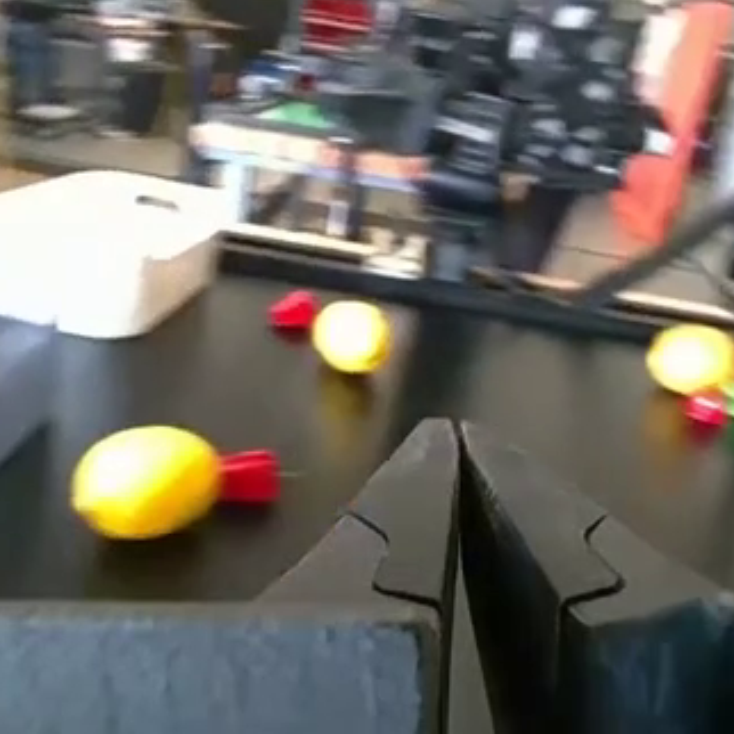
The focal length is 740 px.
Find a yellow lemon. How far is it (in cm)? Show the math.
Location: (149, 472)
Endpoints: (71, 483), (219, 483)
Size in the image = 219 - 71 = 148 px
Actual size ≈ 6.6 cm
Distance = focal length * actual size / size in the image = 740 * 6.6 / 148 = 33.0 cm
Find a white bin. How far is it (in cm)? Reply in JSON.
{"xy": [94, 242], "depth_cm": 51.6}
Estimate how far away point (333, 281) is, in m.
0.743
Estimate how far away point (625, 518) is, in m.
0.427
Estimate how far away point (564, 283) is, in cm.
78.1
